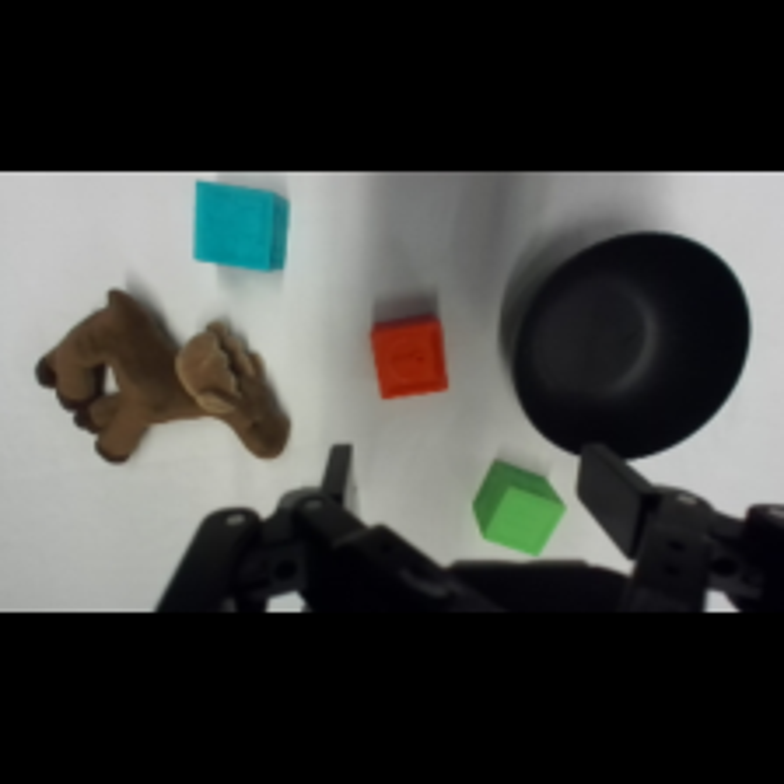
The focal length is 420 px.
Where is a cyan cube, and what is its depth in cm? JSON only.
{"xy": [239, 225], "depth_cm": 31.8}
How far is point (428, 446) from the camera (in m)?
0.420
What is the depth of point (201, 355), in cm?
34.4
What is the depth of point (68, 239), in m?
0.364
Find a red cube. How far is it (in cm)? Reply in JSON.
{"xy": [407, 358], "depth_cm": 34.1}
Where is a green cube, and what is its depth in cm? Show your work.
Pixel: (519, 509)
Edge pixels: (478, 490), (553, 527)
Apparent size = sqrt((553 - 478)^2 + (527 - 490)^2) = 84 px
Real size: about 7.5 cm
Depth = focal length * real size / apparent size = 420 * 7.5 / 84 = 37.5 cm
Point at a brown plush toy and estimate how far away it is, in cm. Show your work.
Pixel: (166, 376)
Edge pixels: (40, 378), (264, 372)
Apparent size = sqrt((264 - 40)^2 + (378 - 372)^2) = 224 px
Real size: about 20.3 cm
Depth = focal length * real size / apparent size = 420 * 20.3 / 224 = 38.1 cm
